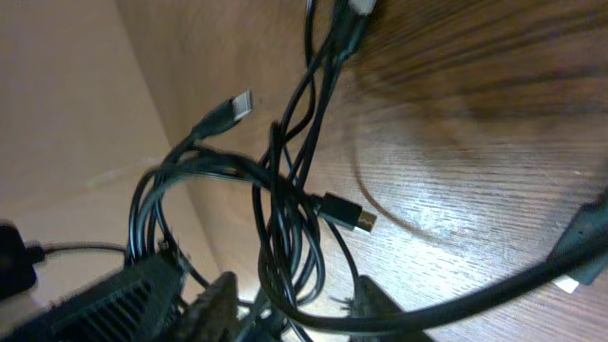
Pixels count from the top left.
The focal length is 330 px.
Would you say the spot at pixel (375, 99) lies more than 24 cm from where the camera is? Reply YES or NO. NO
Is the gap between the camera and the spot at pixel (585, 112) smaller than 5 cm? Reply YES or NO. NO
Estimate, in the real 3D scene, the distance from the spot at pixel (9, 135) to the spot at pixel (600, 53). Approx. 87.8 cm
